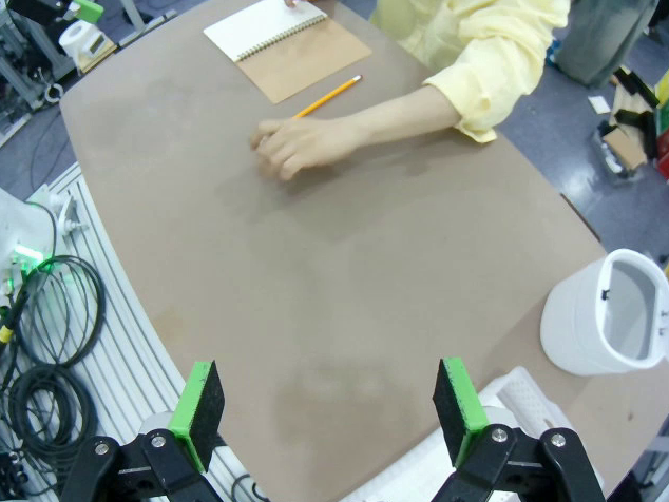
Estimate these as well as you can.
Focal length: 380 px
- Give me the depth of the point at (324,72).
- I'd estimate 61 centimetres.
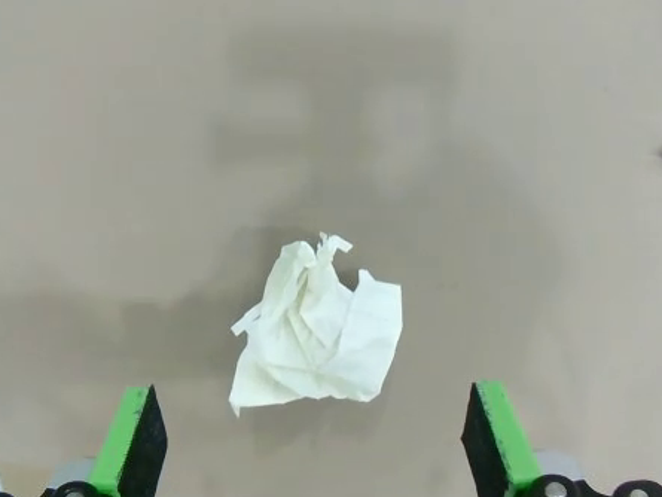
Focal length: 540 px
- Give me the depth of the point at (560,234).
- I'd estimate 19 centimetres.
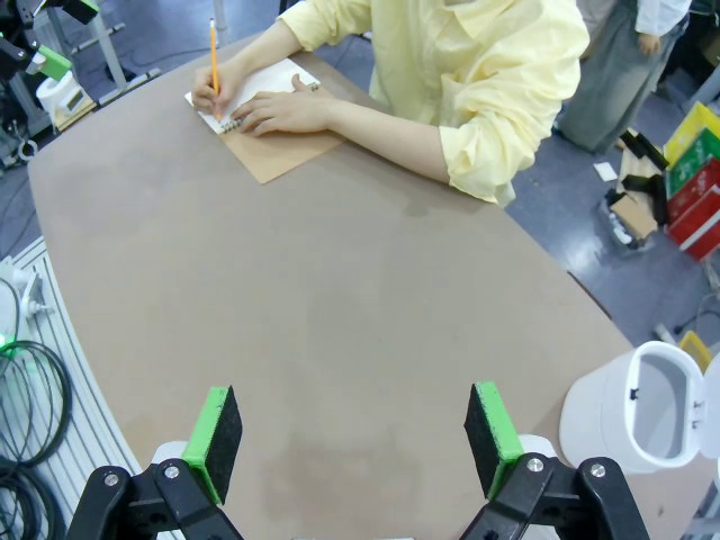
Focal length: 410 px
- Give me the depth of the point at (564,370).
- I'd estimate 47 centimetres.
